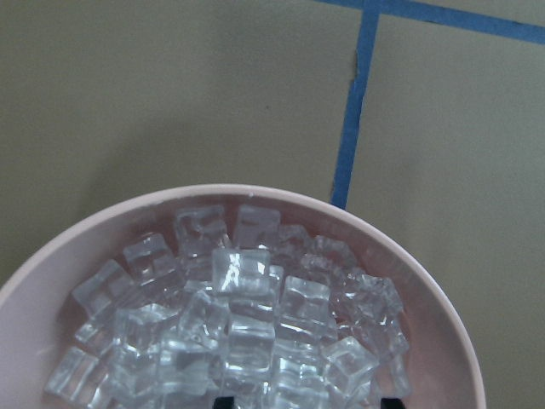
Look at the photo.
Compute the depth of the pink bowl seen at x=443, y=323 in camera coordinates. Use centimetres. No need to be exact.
15 cm
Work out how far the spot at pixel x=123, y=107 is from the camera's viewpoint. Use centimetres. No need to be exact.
23 cm
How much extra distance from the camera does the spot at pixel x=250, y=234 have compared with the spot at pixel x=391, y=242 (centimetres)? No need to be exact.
4 cm
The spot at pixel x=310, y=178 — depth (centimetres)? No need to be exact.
24 cm
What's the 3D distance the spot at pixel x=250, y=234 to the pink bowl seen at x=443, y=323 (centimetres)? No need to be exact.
9 cm
